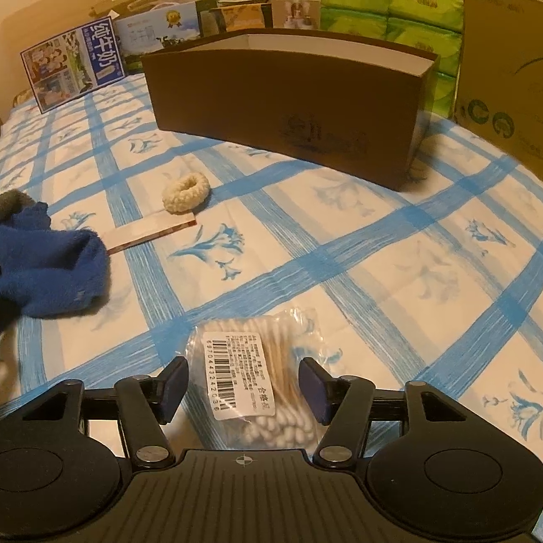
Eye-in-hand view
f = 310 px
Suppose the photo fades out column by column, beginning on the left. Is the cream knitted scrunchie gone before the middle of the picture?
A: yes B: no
A: yes
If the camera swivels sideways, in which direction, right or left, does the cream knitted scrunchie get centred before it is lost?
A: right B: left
B: left
